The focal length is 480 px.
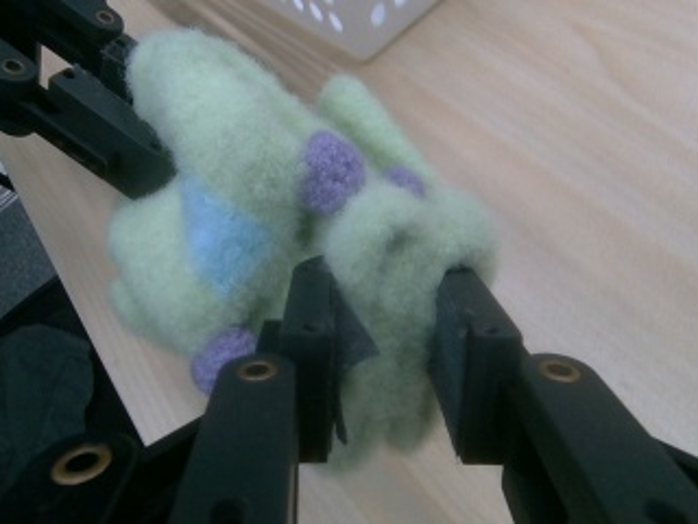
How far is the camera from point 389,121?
12.1 centimetres

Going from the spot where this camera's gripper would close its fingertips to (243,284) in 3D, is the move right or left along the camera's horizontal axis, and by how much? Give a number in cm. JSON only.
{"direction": "left", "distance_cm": 2.6}

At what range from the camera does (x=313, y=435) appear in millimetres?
74

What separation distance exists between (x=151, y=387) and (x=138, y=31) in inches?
9.14

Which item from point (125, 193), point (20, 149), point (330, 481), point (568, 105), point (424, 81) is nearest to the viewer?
point (125, 193)

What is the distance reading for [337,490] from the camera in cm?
15.9

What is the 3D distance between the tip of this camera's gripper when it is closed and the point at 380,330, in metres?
0.025

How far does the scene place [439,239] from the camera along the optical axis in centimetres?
9.1

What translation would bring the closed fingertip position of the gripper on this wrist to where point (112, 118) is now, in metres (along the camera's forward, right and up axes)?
(0.004, -0.065, 0.042)

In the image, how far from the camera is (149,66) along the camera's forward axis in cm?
10.3

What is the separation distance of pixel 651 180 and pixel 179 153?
0.559ft

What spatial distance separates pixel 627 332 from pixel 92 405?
0.893 ft

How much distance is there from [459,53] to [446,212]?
166 millimetres

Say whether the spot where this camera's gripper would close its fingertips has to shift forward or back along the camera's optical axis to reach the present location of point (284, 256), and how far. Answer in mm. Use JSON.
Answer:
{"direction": "back", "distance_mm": 20}

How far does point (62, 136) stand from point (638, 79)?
216 mm

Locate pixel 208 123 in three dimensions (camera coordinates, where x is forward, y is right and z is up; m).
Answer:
(0.096, -0.029, 0.028)

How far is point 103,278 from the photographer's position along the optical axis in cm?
21.9

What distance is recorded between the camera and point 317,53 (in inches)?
9.89

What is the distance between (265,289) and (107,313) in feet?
0.494

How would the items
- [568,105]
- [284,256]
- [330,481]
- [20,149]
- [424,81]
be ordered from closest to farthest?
[284,256]
[330,481]
[568,105]
[424,81]
[20,149]

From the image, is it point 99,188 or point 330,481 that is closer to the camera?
point 330,481

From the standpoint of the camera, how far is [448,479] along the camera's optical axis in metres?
0.154

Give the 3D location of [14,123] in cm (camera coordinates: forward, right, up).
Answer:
(11.7, -8.5, 3.5)

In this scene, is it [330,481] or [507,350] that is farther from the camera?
[330,481]

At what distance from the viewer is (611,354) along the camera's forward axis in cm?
15.9

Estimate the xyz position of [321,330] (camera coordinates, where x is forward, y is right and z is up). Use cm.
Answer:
(7.1, -0.4, -1.0)

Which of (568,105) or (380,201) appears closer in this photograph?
(380,201)
